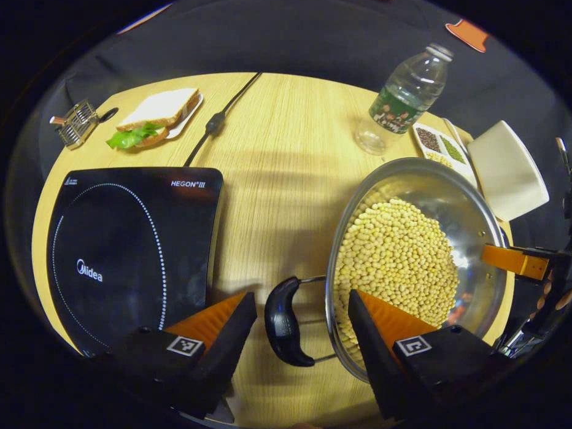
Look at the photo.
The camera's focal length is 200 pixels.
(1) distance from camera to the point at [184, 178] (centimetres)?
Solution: Estimated at 16.0 centimetres.
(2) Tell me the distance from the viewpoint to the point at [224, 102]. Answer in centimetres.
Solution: The depth is 25.6 centimetres.
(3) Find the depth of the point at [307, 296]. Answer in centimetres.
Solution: Its depth is about 17.1 centimetres.
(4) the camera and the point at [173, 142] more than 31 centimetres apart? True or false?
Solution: false
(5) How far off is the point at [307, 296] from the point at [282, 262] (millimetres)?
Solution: They're about 46 millimetres apart.
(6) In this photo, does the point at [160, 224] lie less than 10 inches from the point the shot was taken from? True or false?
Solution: true
